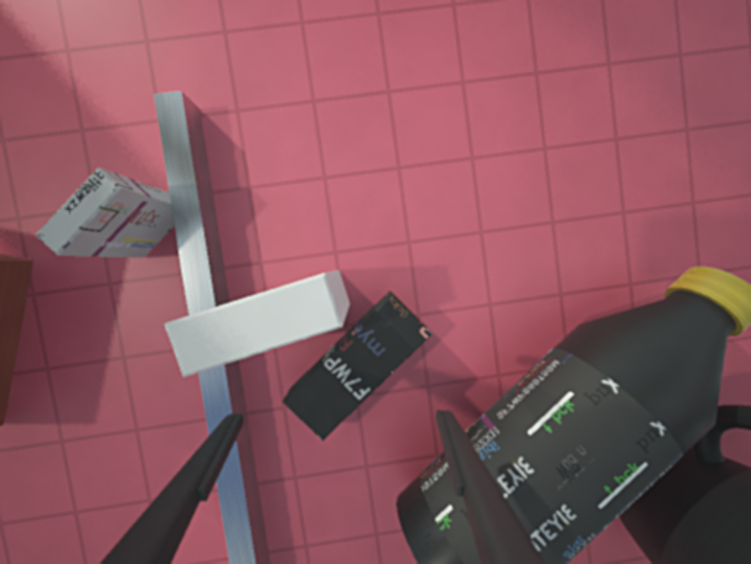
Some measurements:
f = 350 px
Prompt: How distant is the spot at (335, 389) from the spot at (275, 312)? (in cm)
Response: 6

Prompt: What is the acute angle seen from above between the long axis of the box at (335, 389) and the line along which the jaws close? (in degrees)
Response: 44

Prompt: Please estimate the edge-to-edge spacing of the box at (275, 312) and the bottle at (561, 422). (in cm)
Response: 8

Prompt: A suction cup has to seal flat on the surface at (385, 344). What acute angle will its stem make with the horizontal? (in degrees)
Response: 90

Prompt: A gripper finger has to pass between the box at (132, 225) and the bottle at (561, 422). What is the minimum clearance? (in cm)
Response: 17

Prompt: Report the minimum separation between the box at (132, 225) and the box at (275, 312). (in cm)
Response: 5

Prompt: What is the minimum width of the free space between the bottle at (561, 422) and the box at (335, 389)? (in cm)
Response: 4

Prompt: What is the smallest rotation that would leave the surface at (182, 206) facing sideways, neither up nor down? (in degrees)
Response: 90

